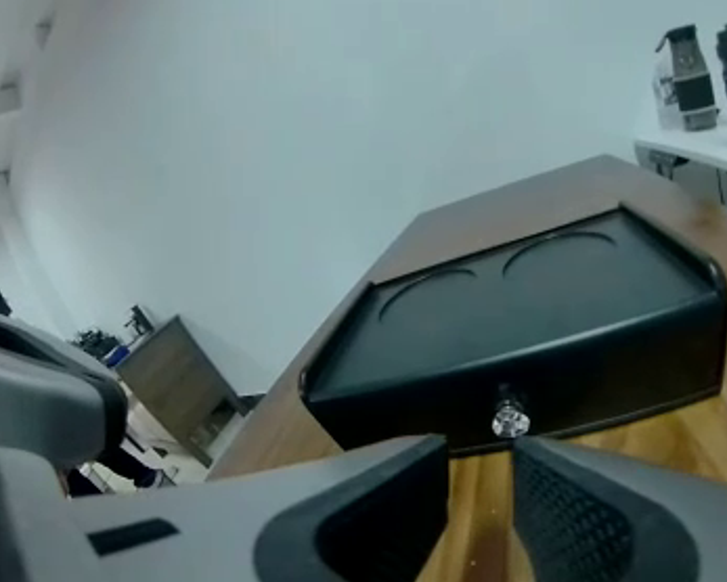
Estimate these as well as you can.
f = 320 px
**For the log: distance between the spot at pixel (575, 239) and the small silver knob at (512, 419)?**
14 centimetres

**Estimate how far from the lens the small silver knob at (512, 419) is.**
14 centimetres

**What distance is the spot at pixel (355, 233) from the camera at?**
110 centimetres

